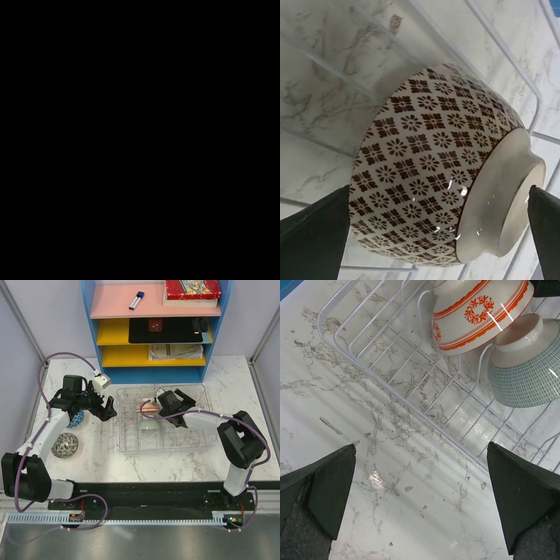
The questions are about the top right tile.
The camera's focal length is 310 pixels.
Operator: Measure how far the brown-patterned bowl at (420, 159) is from the gripper's fingertips.
Robot: around 33 millimetres
